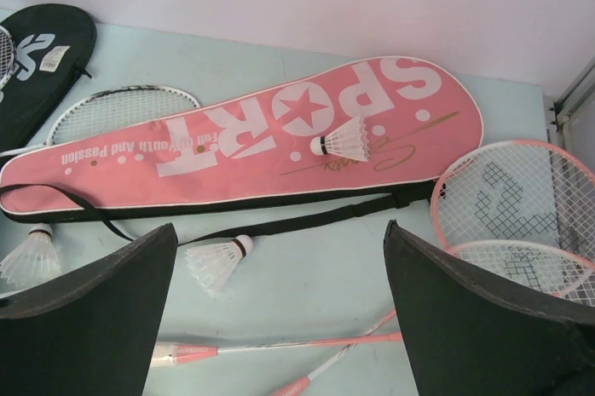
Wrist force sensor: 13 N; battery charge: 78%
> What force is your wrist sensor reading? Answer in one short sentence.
The wrist force sensor reads 13 N.
> lateral delta fingertips to the pink shafts at 336,341
Answer in inches.
right 2.4in
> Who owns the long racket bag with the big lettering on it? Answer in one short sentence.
I can't tell from the photo who owns the bag.
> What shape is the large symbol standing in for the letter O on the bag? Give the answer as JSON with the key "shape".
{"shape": "star in a circle"}
> I need the approach-axis distance from the fingertips to the pink shafts at 336,341. Answer in inches.
about 1.7in
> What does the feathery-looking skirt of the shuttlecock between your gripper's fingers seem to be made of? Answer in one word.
Plastic
